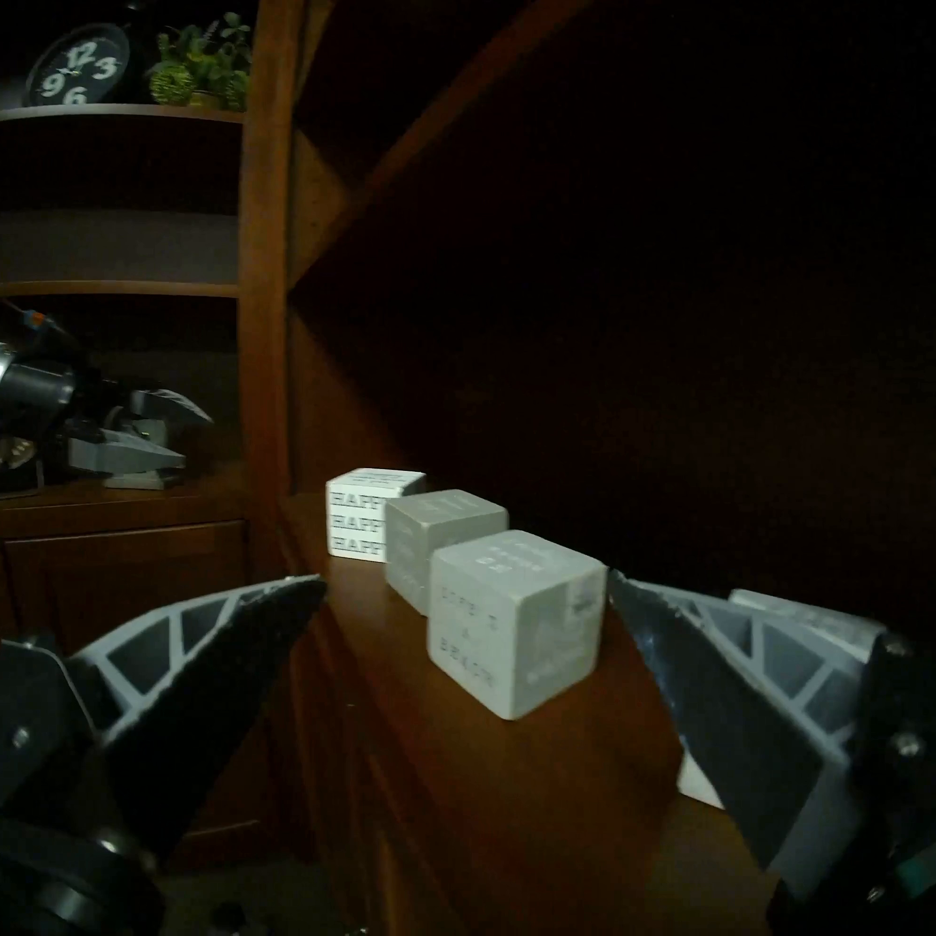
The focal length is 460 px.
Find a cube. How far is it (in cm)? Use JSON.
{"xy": [514, 599], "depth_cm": 22.2}
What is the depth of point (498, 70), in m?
0.142
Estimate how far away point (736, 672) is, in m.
0.067
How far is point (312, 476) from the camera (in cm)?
69.2
